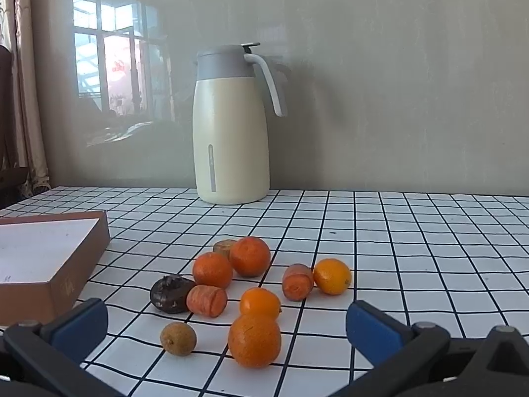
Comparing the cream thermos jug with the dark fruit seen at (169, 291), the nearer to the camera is the dark fruit.
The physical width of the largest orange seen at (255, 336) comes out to 0.037 m.
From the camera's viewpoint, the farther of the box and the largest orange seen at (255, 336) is the box.
